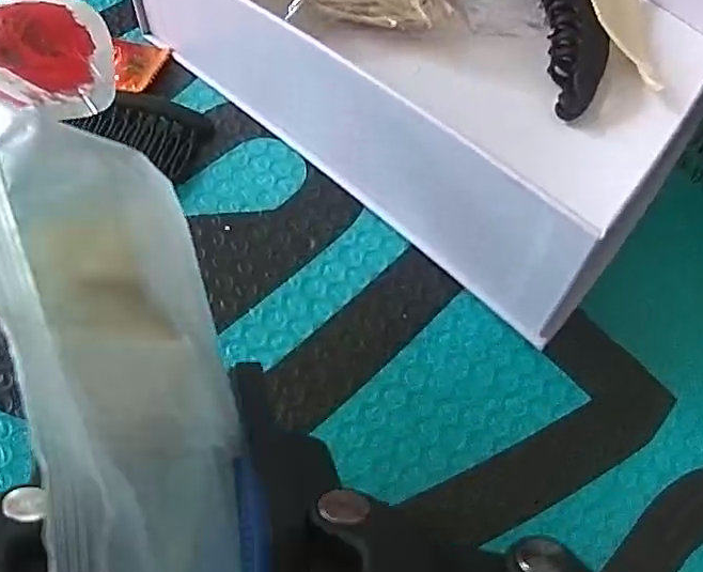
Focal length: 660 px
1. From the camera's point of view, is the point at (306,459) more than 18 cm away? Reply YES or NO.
NO.
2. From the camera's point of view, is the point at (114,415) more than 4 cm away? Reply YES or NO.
YES.
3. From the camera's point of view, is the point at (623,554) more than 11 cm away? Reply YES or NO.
YES.
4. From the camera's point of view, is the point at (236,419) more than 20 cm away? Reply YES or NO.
NO.
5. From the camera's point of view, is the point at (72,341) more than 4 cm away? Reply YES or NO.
YES.
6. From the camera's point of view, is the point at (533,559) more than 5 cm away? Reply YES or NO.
YES.
